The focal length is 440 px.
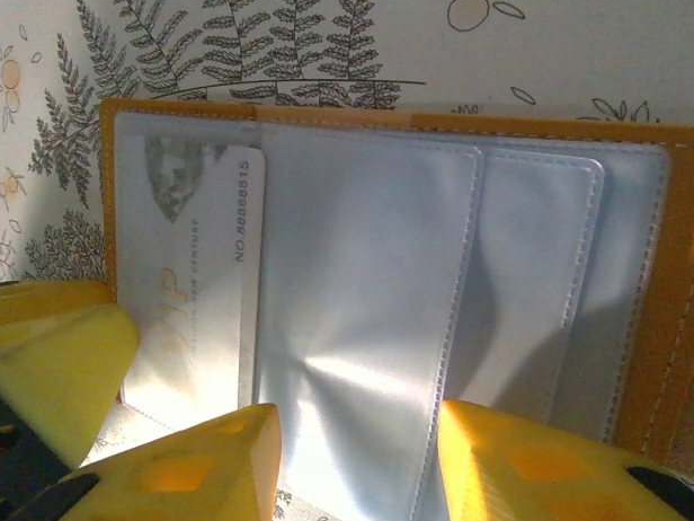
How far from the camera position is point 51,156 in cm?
16.8

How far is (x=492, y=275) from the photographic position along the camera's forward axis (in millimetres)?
85

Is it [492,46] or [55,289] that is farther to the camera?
[55,289]

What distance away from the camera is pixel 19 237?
0.188 metres

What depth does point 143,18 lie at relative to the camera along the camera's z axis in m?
0.135

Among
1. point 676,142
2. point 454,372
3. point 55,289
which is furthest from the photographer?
point 55,289

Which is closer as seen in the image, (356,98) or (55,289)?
(356,98)

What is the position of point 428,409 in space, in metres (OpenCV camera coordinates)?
(0.018, 0.033, 0.097)

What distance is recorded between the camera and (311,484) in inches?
4.75

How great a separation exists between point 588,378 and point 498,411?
0.018 m

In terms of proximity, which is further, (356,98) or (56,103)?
(56,103)

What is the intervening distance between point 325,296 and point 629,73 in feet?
0.248

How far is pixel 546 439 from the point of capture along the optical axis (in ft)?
0.235

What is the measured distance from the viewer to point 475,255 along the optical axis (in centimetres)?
8.6

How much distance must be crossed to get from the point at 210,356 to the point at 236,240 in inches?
1.40

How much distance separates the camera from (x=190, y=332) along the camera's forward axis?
0.418 feet

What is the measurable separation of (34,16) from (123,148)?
80 mm

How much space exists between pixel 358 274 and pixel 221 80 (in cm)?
7.0

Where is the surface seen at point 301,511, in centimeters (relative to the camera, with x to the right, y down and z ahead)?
(-1.3, 7.4, 13.0)

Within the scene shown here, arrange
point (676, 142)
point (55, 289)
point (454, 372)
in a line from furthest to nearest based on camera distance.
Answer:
point (55, 289), point (454, 372), point (676, 142)

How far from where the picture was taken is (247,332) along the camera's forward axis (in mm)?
118

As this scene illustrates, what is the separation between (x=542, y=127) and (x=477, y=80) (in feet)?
0.058

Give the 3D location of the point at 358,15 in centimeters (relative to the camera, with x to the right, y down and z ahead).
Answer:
(0.3, -5.7, 10.1)
